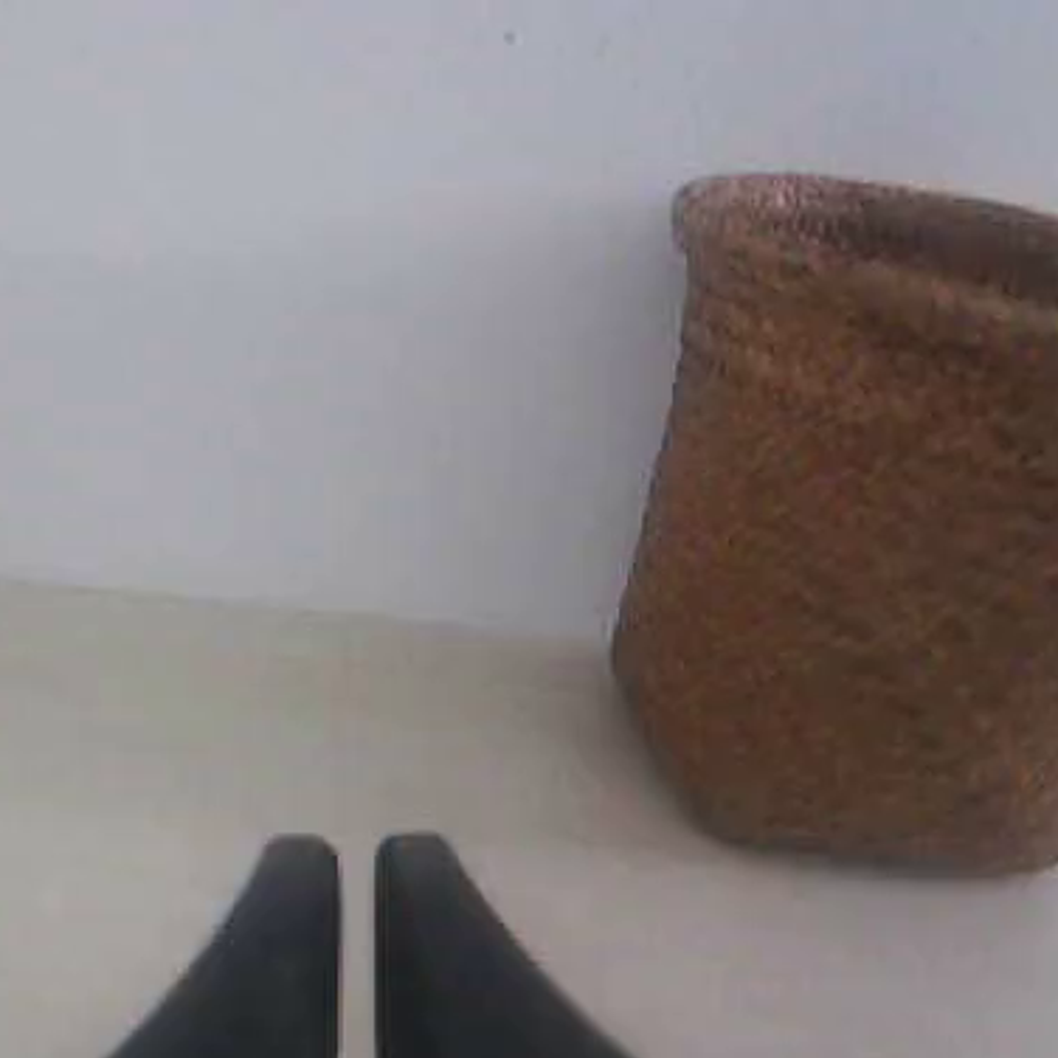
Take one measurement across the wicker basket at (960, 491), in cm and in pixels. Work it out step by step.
Physical size ≈ 28.0 cm
Opposite edges: (898, 861), (994, 206)
Size in pixels = √((994 - 898)² + (861 - 206)²) = 662 px
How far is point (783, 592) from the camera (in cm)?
51.3
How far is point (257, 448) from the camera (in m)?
0.656
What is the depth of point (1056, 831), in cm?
54.6
